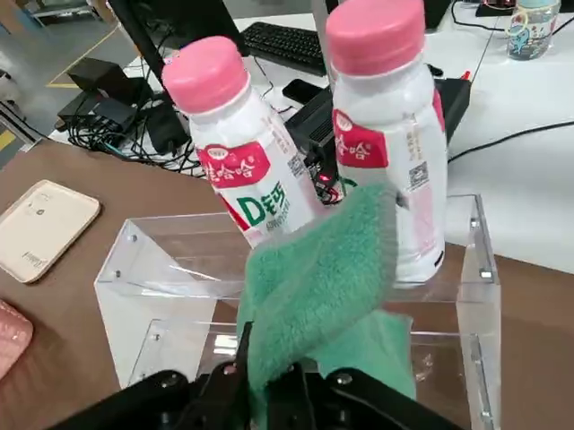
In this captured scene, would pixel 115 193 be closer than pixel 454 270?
No

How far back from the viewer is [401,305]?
0.453m

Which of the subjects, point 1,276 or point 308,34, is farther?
point 308,34

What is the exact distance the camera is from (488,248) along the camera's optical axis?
0.238 metres

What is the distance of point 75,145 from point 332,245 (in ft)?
3.584

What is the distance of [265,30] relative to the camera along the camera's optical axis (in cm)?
105.4

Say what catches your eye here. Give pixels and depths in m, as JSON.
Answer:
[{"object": "shelf", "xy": [135, 270], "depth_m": 0.382}, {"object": "cloth", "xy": [332, 279], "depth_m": 0.115}]

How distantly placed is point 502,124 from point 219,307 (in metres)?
0.560

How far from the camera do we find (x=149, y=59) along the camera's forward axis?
91.0cm

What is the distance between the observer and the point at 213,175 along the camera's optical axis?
0.196m

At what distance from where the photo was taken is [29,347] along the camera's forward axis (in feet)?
1.960

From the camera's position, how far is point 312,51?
888 millimetres

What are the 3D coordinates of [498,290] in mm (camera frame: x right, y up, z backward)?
(136, -48, -223)

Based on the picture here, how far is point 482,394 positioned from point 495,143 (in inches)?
16.99

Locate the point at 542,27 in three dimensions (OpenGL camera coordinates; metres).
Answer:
(0.455, 0.340, -0.620)

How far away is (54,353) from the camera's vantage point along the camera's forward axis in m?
0.574

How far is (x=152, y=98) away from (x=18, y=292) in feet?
2.017

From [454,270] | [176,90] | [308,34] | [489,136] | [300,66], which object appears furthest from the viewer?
[308,34]
